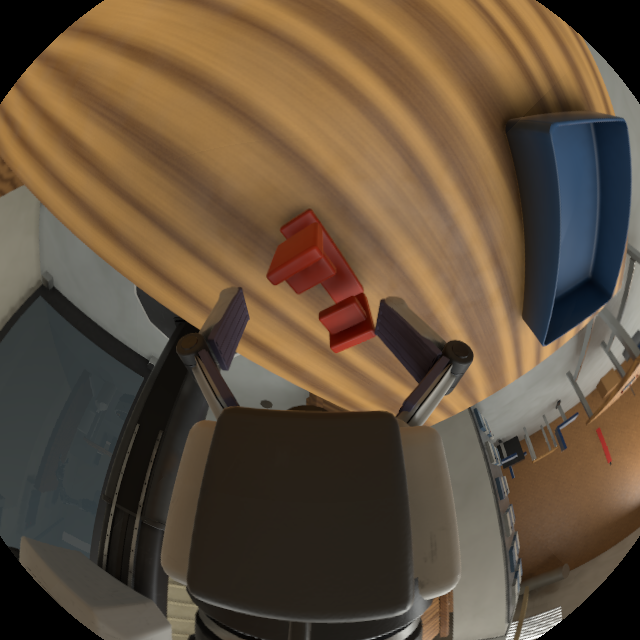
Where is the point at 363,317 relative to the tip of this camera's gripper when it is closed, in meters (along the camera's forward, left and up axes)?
(0.003, -0.026, -0.008)

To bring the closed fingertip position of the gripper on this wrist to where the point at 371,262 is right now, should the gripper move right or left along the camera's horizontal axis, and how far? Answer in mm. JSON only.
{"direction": "right", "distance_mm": 39}

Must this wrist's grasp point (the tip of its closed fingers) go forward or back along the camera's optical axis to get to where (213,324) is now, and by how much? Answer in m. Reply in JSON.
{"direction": "back", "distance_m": 0.032}

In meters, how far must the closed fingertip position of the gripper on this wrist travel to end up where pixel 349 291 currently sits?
0.05

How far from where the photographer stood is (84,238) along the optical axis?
139 mm

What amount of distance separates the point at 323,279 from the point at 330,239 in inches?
1.83

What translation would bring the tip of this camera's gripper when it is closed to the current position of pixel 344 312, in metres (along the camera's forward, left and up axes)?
(0.001, -0.014, -0.005)

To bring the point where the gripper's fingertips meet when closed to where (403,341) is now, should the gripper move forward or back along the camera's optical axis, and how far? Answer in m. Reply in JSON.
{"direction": "back", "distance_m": 0.028}

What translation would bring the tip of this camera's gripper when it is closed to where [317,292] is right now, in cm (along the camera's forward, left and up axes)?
(5.5, 0.3, 1.3)

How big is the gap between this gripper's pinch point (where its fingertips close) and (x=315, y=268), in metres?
0.03

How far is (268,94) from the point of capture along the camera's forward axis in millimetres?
92

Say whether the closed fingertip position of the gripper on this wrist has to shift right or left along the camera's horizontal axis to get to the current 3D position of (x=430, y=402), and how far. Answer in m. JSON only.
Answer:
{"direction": "right", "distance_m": 0.042}

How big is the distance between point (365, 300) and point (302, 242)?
63 millimetres

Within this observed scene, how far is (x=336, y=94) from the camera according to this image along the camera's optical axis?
0.09m

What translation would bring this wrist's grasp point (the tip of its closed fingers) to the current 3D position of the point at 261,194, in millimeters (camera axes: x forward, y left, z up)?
(2, 40, 75)

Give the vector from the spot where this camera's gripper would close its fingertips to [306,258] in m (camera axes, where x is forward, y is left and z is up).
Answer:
(-0.033, 0.007, 0.019)

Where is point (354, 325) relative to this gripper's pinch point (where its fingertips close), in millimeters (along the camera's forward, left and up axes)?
(7, -21, -13)

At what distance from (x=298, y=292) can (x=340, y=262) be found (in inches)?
2.07

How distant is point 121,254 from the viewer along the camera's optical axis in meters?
0.16

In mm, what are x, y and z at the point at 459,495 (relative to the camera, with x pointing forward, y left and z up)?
(1045, -935, -1177)
